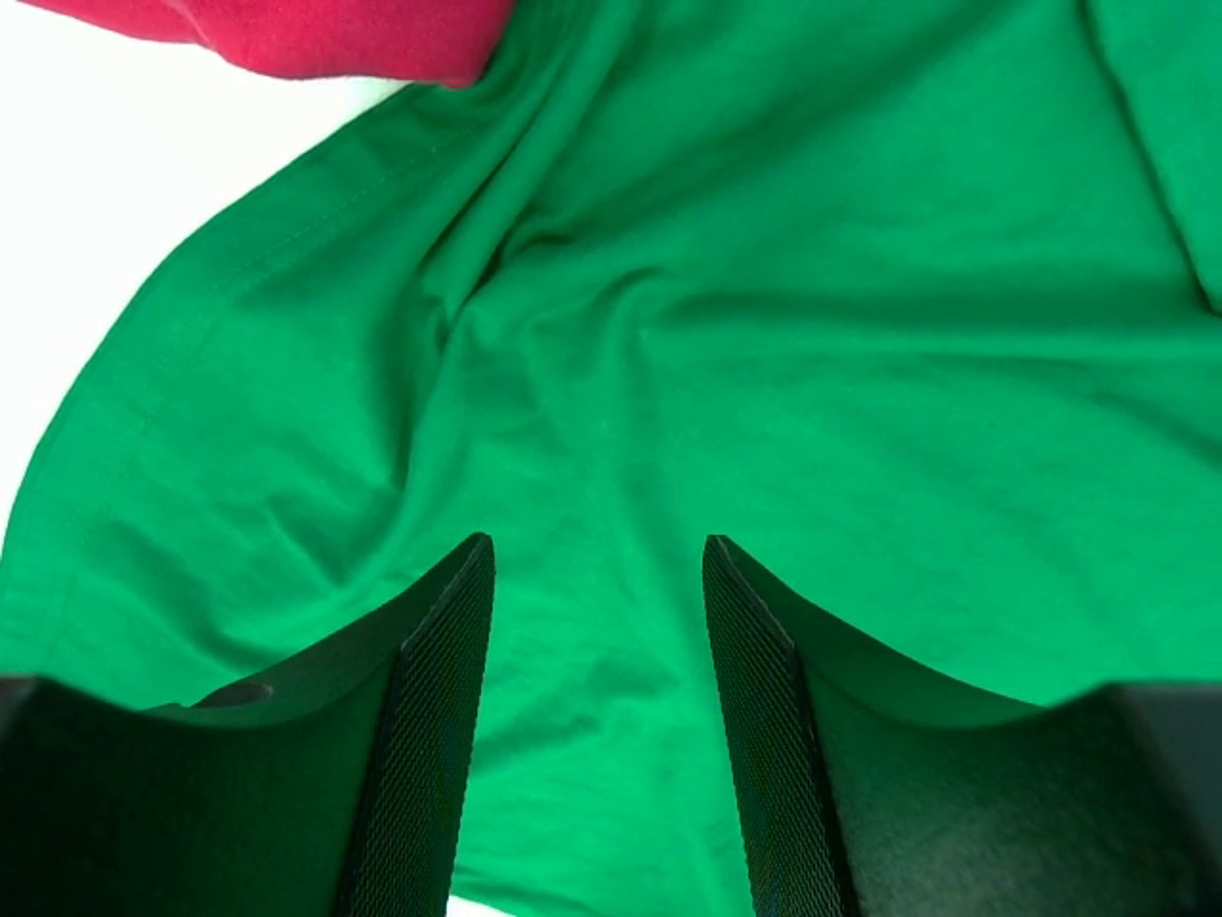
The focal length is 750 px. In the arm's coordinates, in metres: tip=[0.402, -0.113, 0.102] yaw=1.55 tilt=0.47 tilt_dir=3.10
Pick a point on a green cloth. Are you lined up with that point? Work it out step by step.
Green cloth: pixel (837, 285)
Spot straight below the gripper: (595, 408)
Offset right in the picture ≈ 0.070 m
Offset up in the picture ≈ 0.038 m
Picture right, in the arm's axes = (cos(yaw), sin(yaw)) = (cos(1.55), sin(1.55)) = (0.021, 1.000)
Picture up, in the arm's axes = (-sin(yaw), cos(yaw)) = (-1.000, 0.021)
Move = offset right × picture right + offset up × picture up = 0.070 × (0.021, 1.000) + 0.038 × (-1.000, 0.021) = (-0.037, 0.071) m
Target = tip + move = (0.402, -0.113) + (-0.037, 0.071) = (0.365, -0.042) m
Length of the move = √((-0.037)² + 0.071²) = 0.080 m
Lined up (within 0.02 m)? 0.080 ≥ 0.02, so no
